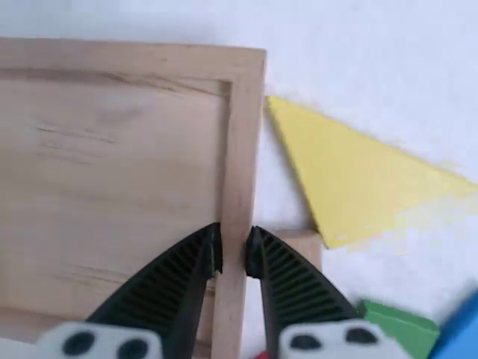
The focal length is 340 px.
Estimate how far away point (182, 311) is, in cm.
8.6
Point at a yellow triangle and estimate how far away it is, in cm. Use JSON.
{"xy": [351, 188], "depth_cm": 13.0}
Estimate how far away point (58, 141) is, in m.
0.14
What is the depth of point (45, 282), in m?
0.15
